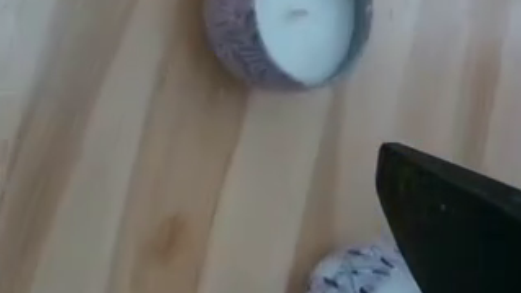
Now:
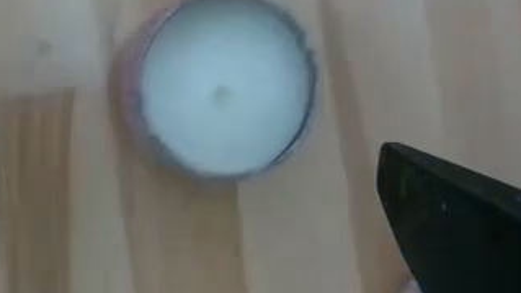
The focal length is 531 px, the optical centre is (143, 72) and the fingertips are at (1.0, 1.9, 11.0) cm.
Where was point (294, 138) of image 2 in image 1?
[340, 68]
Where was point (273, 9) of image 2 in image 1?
out of view
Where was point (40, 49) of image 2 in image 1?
out of view
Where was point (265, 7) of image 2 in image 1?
out of view
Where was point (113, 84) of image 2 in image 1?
out of view
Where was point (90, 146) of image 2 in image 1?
[154, 11]
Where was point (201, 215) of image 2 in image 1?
[213, 112]
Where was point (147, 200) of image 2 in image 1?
[179, 80]
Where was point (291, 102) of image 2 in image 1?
[342, 38]
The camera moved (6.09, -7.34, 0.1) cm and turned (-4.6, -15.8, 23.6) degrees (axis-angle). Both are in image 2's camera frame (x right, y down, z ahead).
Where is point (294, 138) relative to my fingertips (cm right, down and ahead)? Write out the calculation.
In image 1: (340, 68)
Lens distortion: small
With the camera's turn undone = (340, 68) rotated by (4.6, 15.8, -23.6) degrees = (498, -103)
Parallax in y = -103 − 138 = -241 px
Pixels from centre = -103 − 72 = -175 px
Depth = (focal length × move down − pixels from centre × move ahead) / parallax = (531 × (-7.34) − (-175) × 0.1) / (-241) = (-3897.54 − (-17.5)) / (-241) = -3880.04 / (-241) = 16.1 cm
Right of the camera = (x − centre x) × depth / focal length = (294 − 143) × 16.1 / 531 = 4.6 cm
Down from the camera = (y − centre y) × depth / focal length = (138 − 72) × 16.1 / 531 = 2.0 cm
From the fingertips = (right, down, depth) − fingertips = (4.6, 2.0, 16.1) − (1.0, 1.9, 11.0) = (3.6, 0.1, 5.1) cm
Between the fingers? no
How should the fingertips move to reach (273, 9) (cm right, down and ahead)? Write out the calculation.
In image 1: out of view, so can't triangulate
Estimated depth ≈ 16.3 cm
Right of the camera = (x − centre x) × depth / focal length = (273 − 143) × 16.3 / 531 = 4.0 cm
Down from the camera = (y − centre y) × depth / focal length = (9 − 72) × 16.3 / 531 = -1.9 cm
From the fingertips = (right, down, depth) − fingertips = (4.0, -1.9, 16.3) − (1.0, 1.9, 11.0) = (3.0, -3.8, 5.3) cm
Between the fingers? no
